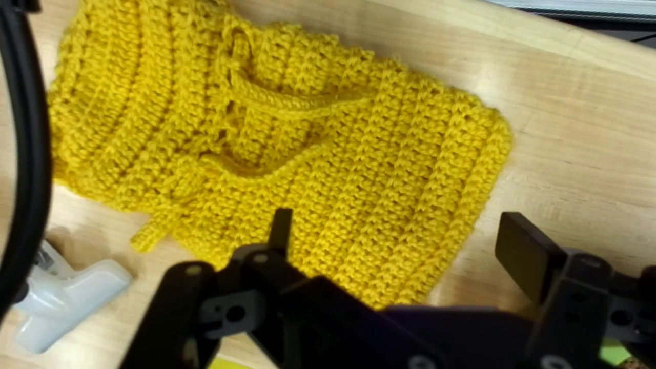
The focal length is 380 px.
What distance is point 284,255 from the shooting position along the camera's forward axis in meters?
0.126

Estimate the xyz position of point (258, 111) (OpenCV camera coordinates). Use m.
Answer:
(-0.043, -0.045, 0.229)

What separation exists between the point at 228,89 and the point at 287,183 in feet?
0.222

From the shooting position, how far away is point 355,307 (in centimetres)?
8.8

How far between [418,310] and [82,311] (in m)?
0.258

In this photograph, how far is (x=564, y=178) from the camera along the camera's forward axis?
0.253 metres

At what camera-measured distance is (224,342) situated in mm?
283

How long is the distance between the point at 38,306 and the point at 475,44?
0.331m

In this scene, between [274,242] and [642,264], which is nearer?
[274,242]

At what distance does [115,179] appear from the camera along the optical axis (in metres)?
0.236

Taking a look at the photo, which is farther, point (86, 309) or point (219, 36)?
point (86, 309)

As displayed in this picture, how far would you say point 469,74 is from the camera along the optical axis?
0.802 feet

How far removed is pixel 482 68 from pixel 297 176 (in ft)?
0.454

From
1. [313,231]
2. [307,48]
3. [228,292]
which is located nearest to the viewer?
[228,292]

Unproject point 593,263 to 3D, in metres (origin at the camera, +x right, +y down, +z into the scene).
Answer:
(0.080, 0.024, 0.114)

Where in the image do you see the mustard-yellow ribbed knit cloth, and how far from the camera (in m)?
(369, 168), 0.236 m

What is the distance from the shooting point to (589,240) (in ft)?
0.848

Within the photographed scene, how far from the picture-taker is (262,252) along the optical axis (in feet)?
0.386
